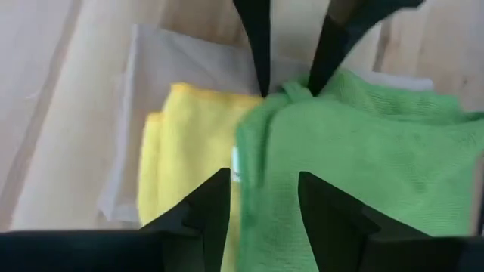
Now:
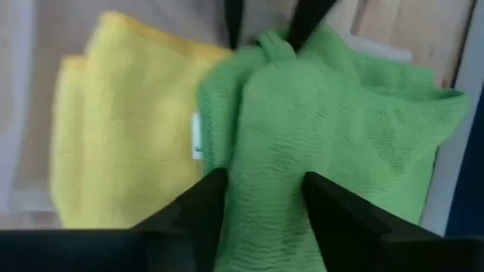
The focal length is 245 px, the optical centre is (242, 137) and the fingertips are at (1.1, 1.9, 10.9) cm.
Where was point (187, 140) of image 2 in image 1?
[229, 167]
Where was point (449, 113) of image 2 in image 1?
[474, 135]
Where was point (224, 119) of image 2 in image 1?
[255, 150]
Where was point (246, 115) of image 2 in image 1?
[271, 146]
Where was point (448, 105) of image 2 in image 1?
[474, 127]
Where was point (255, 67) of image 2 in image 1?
[278, 109]
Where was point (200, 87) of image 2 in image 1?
[238, 127]
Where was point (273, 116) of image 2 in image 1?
[292, 145]
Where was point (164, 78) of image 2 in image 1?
[213, 123]
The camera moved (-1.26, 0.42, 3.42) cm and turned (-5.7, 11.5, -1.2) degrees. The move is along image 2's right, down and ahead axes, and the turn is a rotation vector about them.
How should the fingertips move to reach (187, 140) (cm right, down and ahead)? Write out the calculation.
In image 1: (229, 167)
Lens distortion: small
Corrected for the turn = (229, 167) rotated by (5.7, -11.5, 1.2) degrees = (178, 142)
Disparity in x = 178 - 187 = -9 px, too small to triangulate
Depth by eye ≈ 10.6 cm
Right of the camera = (x - centre x) * depth / focal length = (187 - 242) * 10.6 / 245 = -2.4 cm
Down from the camera = (y - centre y) * depth / focal length = (140 - 137) * 10.6 / 245 = 0.1 cm
From the fingertips = (right, down, depth) - fingertips = (-2.4, 0.1, 10.6) - (1.1, 1.9, 10.9) = (-3.5, -1.8, -0.3) cm
Between the fingers? maybe
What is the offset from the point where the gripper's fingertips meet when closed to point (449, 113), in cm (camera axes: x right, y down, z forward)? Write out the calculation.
In image 1: (474, 135)
Lens distortion: small
Corrected for the turn = (474, 135) rotated by (5.7, -11.5, 1.2) degrees = (396, 116)
Disparity in x = 396 - 449 = -53 px
Pixels from centre = 396 - 242 = 154 px
Depth = (focal length * move right - pixels from centre * move ahead) / disparity = (245 * (-1.26) - 154 * 3.42) / (-53) = (-308.7 - 526.68) / (-53) = -835.38 / (-53) = 15.8 cm
Right of the camera ≈ 13.6 cm
Down from the camera ≈ -1.5 cm
From the fingertips = (right, down, depth) - fingertips = (13.6, -1.5, 15.8) - (1.1, 1.9, 10.9) = (12.5, -3.4, 4.9) cm
Between the fingers? no
